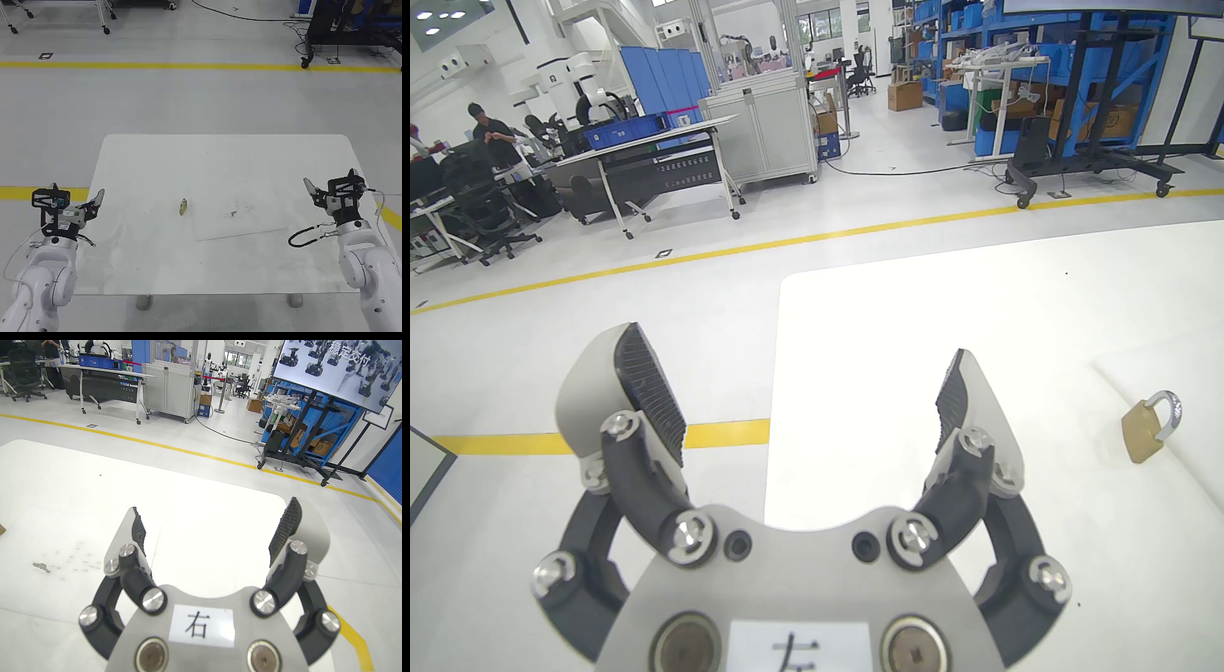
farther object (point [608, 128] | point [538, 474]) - Point [608, 128].
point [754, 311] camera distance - 166.9 cm.
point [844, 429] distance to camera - 31.3 cm.
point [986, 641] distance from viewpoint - 4.7 cm.
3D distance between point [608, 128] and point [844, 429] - 298.5 cm.
